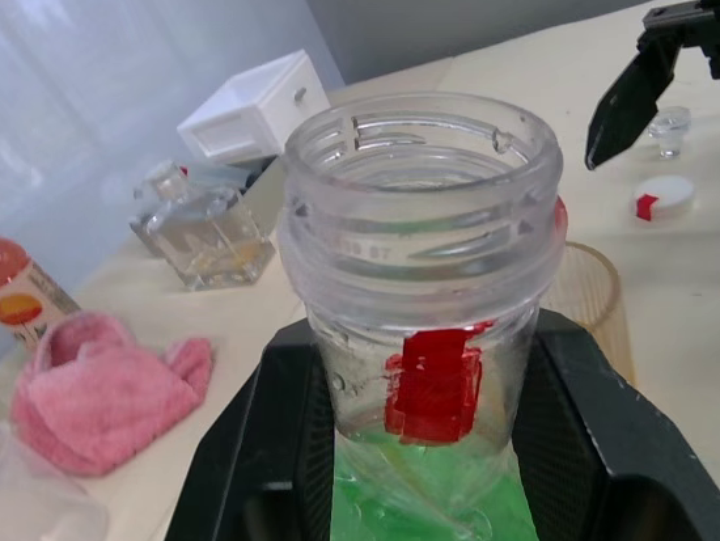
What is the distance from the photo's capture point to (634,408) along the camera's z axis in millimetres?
61

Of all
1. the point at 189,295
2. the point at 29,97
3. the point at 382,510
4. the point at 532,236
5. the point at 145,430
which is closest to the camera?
the point at 532,236

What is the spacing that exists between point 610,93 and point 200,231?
0.351m

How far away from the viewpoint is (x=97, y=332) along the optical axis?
1.619 feet

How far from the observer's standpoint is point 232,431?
0.064 m

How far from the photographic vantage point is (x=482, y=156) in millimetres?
74

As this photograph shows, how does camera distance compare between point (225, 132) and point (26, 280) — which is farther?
point (225, 132)

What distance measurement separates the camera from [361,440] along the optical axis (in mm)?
78

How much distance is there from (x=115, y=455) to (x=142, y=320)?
195 millimetres

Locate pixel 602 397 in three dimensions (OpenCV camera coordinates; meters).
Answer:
(0.030, 0.016, 0.063)

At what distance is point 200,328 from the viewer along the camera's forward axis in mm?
482

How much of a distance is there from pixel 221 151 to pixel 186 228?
205 mm

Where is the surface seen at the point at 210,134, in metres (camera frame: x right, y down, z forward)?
(-0.183, -0.166, 0.634)

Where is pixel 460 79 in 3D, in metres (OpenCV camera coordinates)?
(0.132, -0.252, 0.681)

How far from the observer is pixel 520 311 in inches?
2.55

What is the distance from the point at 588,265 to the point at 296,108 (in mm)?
512

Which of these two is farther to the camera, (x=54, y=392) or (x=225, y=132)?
(x=225, y=132)

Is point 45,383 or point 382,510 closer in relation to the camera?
point 382,510

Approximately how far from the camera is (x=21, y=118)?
704 mm

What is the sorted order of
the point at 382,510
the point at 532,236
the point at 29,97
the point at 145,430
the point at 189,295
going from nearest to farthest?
the point at 532,236 → the point at 382,510 → the point at 145,430 → the point at 189,295 → the point at 29,97

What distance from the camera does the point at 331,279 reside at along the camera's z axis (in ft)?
0.203

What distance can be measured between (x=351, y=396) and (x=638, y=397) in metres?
0.037

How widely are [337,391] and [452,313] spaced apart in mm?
24
